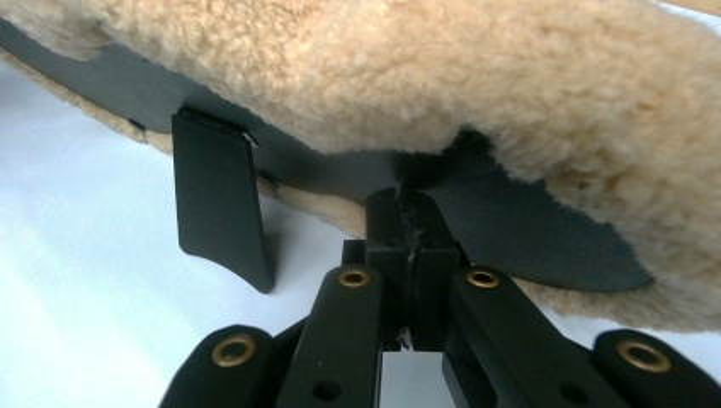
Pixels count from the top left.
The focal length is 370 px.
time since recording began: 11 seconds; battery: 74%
Q1. quick q: the spot at pixel (369, 201) under 0.17 m from the cam? (Y/N)
A1. Y

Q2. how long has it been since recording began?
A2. 11 seconds

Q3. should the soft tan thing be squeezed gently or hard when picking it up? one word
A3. gently

Q4. In this picture, how far from the camera is the spot at pixel (21, 378) (meters)? Just the number.
A4. 0.145

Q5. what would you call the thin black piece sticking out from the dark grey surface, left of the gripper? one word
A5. flap

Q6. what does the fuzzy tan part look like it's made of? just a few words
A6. sheepskin or fleece

Q7. Please tell me the depth of the fleece at pixel (424, 77) as seen from the camera. Measure in meters. Just the number.
A7. 0.062

